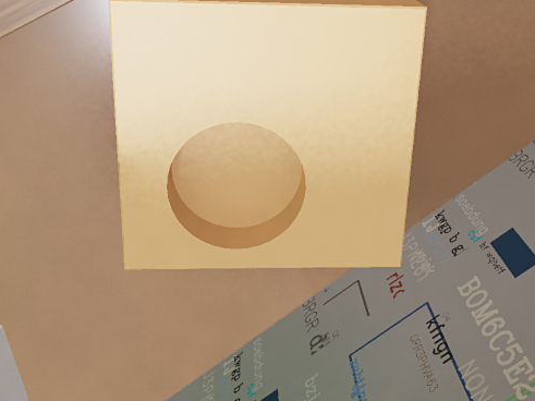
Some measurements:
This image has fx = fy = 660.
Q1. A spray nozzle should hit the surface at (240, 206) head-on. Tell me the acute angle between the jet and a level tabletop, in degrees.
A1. approx. 90°

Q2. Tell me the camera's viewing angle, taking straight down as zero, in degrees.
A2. approx. 25°

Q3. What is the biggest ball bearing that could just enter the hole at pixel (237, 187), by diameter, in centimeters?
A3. approx. 3 cm

